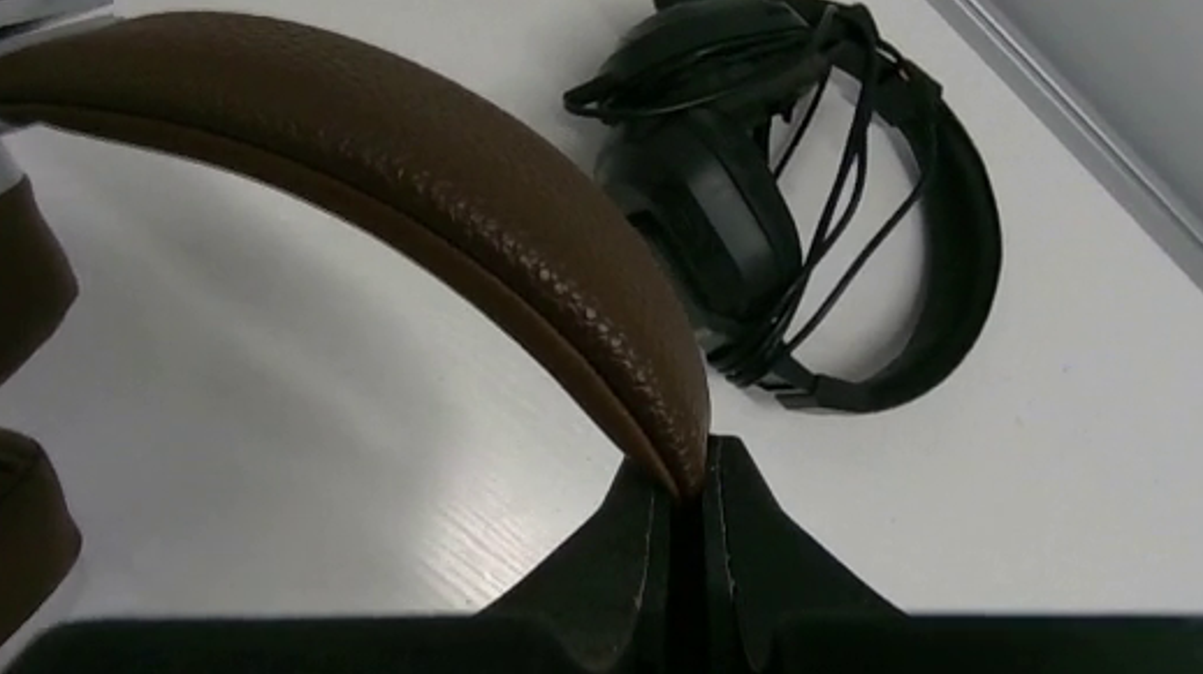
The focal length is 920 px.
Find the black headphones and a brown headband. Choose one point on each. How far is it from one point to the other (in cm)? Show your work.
Black headphones: pixel (691, 91), depth: about 31.9 cm
Brown headband: pixel (325, 116), depth: about 9.6 cm
Offset in the image plane: about 6.9 cm
Depth offset = 31.9 - 9.6 = 22.3 cm
Total distance = sqrt(offset in the image plane^2 + depth offset^2) = sqrt(6.9^2 + 22.3^2) = 23.3 cm
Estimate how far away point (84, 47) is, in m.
0.094
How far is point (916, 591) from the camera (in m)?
0.406
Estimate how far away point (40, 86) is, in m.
0.092
